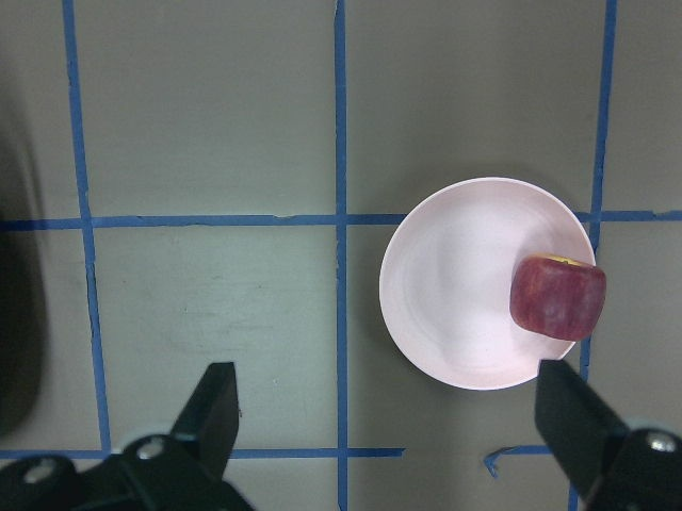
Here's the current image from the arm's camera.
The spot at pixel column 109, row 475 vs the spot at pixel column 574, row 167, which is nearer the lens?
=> the spot at pixel column 109, row 475
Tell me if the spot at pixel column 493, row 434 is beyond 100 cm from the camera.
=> nope
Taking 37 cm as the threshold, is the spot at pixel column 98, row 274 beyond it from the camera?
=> yep
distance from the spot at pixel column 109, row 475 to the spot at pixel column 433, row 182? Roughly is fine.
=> 40 cm
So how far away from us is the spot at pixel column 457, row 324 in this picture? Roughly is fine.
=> 48 cm
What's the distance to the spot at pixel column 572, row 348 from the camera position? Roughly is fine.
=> 49 cm
